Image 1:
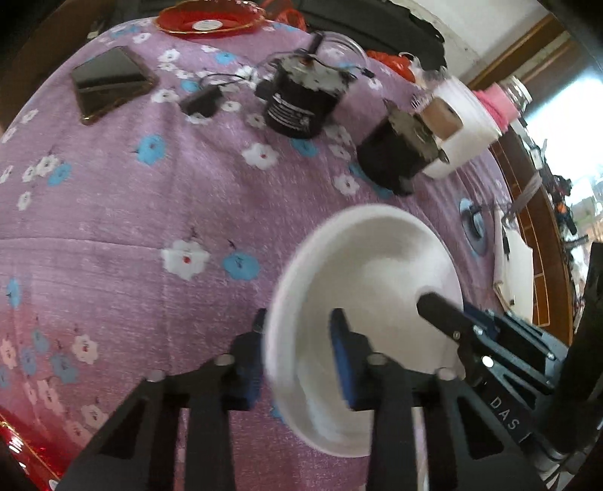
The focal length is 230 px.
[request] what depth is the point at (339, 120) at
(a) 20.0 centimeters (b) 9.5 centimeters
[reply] a
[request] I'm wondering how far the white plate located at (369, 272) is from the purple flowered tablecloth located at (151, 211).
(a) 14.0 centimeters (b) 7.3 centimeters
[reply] a
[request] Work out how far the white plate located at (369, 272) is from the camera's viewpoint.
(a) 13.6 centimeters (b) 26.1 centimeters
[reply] a
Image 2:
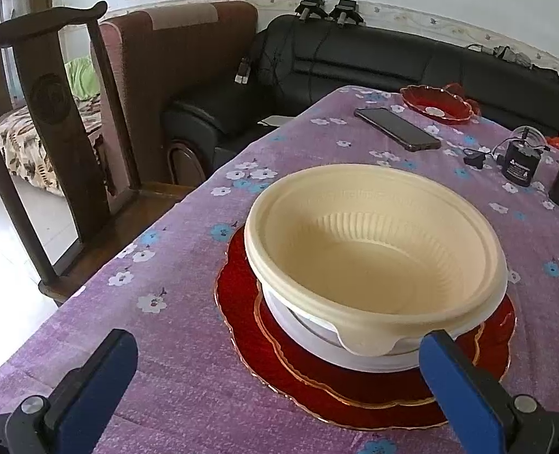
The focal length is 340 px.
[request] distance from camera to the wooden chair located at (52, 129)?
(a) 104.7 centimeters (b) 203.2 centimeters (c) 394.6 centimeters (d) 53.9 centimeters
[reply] d
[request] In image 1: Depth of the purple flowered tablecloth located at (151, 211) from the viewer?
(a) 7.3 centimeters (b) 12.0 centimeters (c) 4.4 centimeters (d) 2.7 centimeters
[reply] b
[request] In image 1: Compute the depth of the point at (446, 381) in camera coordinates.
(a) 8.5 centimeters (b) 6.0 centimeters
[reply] b
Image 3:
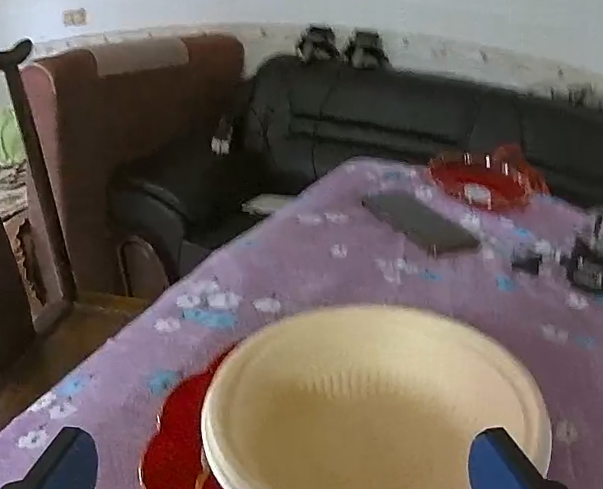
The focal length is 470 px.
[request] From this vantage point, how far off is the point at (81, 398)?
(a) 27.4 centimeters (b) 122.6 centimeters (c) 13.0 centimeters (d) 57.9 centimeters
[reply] a
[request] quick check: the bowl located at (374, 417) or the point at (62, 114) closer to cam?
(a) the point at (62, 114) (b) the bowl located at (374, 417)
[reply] b
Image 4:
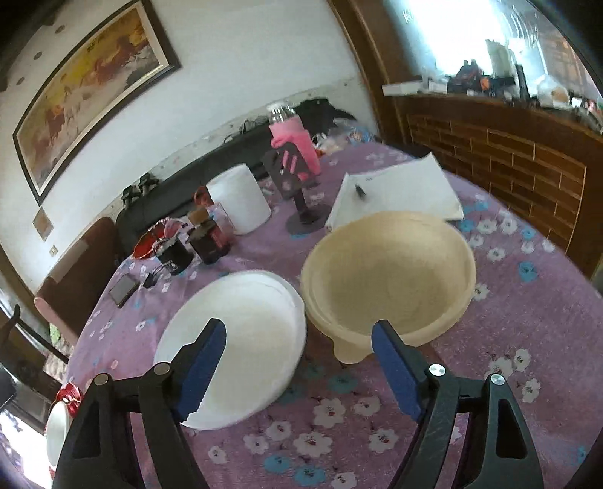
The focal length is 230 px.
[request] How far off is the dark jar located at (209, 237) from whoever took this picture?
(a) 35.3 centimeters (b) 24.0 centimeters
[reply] a
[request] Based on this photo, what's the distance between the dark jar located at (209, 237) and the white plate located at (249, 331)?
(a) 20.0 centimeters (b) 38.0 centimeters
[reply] a
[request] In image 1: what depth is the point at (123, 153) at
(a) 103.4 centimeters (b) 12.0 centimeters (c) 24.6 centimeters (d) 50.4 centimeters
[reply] b
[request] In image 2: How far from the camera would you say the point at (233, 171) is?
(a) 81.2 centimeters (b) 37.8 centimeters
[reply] b
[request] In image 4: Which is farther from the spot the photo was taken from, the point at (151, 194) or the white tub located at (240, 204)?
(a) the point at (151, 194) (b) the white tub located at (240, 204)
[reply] a
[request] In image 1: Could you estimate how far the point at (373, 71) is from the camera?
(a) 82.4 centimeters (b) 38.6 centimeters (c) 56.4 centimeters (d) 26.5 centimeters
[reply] d
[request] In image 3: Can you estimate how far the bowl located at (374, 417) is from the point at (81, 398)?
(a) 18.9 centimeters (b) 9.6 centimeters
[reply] a
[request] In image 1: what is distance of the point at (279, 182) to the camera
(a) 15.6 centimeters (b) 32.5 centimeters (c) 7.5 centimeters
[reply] a
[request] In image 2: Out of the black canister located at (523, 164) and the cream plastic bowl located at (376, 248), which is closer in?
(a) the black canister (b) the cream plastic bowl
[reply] b
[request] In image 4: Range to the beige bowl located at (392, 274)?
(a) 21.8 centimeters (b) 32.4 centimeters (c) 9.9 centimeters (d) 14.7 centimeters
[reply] a
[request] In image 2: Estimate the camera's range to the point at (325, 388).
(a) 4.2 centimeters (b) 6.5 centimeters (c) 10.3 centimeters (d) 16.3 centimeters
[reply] d
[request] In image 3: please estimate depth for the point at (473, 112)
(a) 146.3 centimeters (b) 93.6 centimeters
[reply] a
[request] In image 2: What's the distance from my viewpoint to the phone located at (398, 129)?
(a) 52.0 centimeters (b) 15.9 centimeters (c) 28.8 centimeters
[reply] a
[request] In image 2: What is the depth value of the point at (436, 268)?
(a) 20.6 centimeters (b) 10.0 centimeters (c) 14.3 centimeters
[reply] a
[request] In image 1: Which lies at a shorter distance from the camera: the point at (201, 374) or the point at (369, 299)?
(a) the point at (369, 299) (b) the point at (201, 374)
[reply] b
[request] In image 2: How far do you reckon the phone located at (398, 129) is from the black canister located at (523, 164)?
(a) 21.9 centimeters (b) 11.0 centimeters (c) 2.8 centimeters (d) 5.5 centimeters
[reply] a
